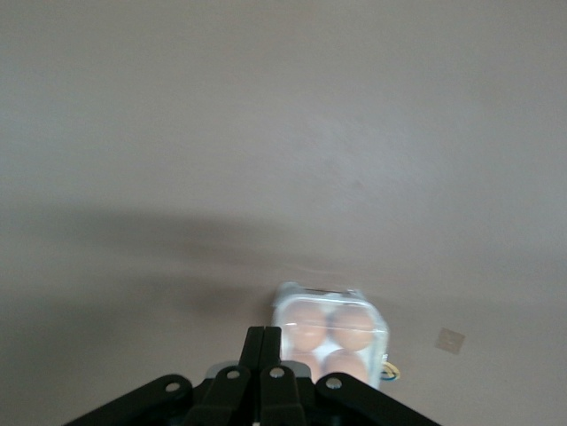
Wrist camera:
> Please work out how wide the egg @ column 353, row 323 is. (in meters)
Best guess: 0.038 meters.
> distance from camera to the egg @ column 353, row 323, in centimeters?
Roughly 31.2 centimeters from the viewpoint.
